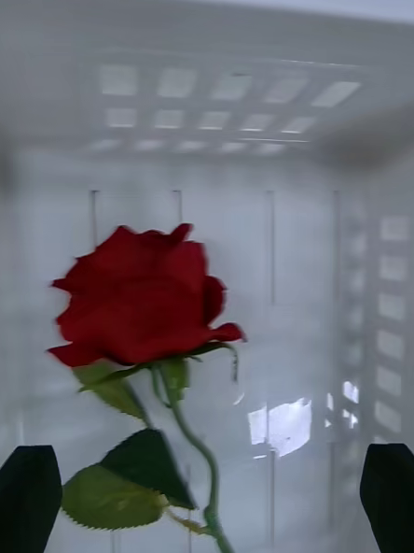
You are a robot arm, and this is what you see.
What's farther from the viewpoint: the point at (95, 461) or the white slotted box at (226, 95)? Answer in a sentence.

The point at (95, 461) is more distant.

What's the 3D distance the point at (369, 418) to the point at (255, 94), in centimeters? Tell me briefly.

Just about 23.1 cm.

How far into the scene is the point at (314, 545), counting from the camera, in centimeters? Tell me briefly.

Close to 26.9 cm.

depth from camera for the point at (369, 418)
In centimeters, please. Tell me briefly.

Roughly 26.6 cm from the viewpoint.

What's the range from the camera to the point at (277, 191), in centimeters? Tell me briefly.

Roughly 24.2 cm.

